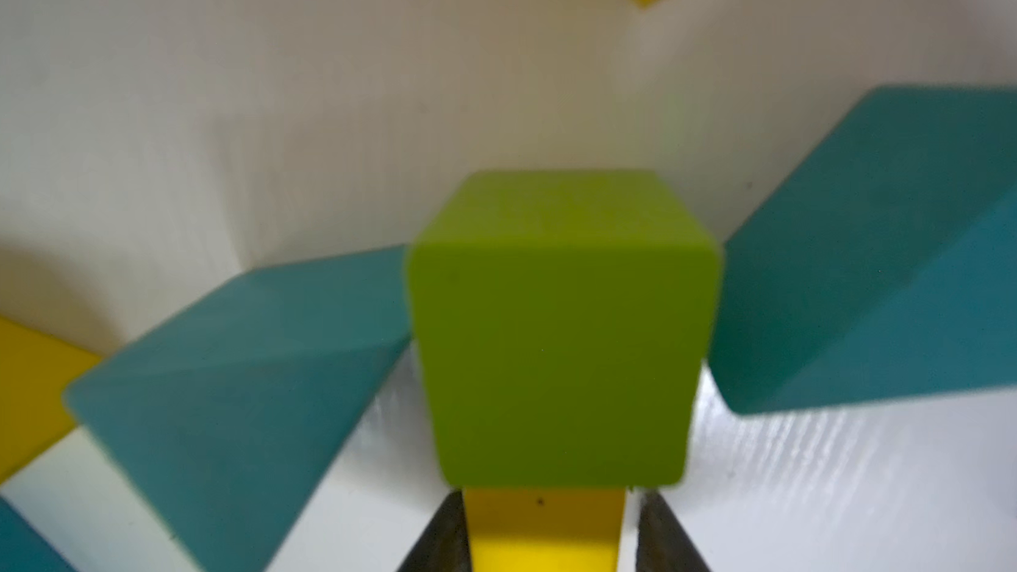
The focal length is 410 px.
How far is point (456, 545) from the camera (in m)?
0.079
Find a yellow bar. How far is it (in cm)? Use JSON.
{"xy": [542, 536], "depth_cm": 7.5}
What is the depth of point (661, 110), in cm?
5.9
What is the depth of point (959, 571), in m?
0.106
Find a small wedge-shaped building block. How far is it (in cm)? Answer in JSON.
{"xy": [225, 407], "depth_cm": 4.6}
